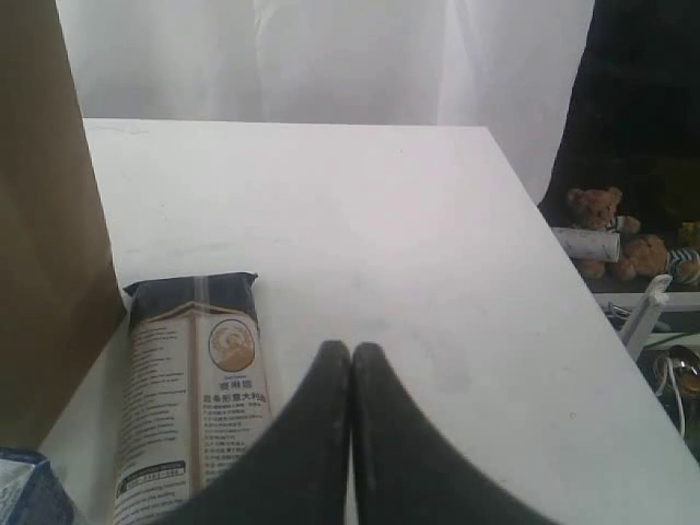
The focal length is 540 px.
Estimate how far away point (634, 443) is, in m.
0.345
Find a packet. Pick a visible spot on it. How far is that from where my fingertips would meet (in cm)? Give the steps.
Where the fingertips would meet: pixel (345, 382), depth ≈ 12.0 cm
Packet: pixel (186, 395), depth ≈ 32.8 cm
Ahead = object depth - fingertip depth = 32.8 - 12.0 = 20.8 cm
Right of the fingertips ≈ -9.7 cm
Down from the fingertips ≈ 6.3 cm
Distance = √(ahead² + right² + down²) = √(20.8² + (-9.7)² + 6.3²) = 23.8 cm
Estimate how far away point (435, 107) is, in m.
0.741
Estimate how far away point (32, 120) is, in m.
0.260
